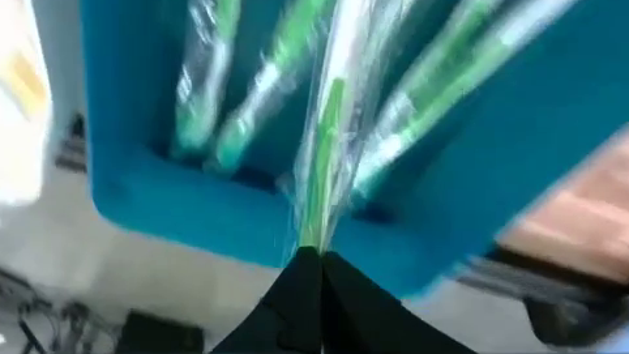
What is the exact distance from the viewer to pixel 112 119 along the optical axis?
18.3 cm

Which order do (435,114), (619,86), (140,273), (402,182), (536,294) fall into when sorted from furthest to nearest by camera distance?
1. (140,273)
2. (536,294)
3. (402,182)
4. (435,114)
5. (619,86)

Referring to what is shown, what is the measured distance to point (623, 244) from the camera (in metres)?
0.296

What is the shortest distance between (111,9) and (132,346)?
8.212ft

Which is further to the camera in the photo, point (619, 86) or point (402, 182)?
point (402, 182)

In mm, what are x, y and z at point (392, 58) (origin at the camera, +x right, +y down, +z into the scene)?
(35, -54, 198)

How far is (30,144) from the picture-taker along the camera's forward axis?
0.550 feet

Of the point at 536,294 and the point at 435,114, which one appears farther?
the point at 536,294

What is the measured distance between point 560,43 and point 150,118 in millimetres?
194

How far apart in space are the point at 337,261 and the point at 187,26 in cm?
14.4

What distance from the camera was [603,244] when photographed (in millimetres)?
298

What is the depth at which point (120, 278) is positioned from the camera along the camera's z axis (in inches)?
82.73

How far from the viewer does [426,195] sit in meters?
0.255

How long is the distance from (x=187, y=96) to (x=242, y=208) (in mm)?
71

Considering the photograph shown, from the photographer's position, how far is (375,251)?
25.8cm

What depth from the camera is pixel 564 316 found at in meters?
0.335

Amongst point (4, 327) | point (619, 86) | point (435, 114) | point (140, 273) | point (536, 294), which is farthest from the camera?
point (4, 327)

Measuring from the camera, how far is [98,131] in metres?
0.173

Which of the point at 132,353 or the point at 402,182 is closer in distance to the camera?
the point at 402,182

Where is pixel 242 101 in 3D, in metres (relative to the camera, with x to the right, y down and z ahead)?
(-0.038, -0.040, 0.221)

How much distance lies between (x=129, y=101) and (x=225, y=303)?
217.6 cm

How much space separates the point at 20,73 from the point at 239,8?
9.8cm

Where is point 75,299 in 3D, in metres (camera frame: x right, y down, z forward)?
(-1.398, 0.715, 2.323)
